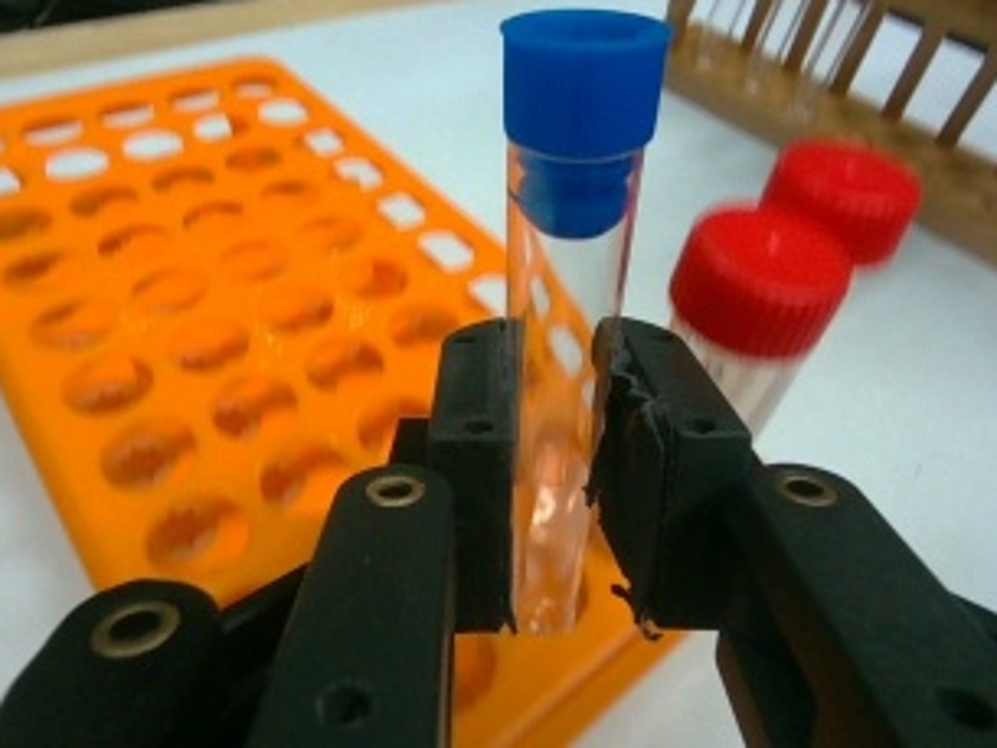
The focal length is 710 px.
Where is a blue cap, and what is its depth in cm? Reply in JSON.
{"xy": [583, 53], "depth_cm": 5.6}
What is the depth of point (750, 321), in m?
0.09
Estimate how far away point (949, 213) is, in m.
0.31
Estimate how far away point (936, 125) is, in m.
0.40
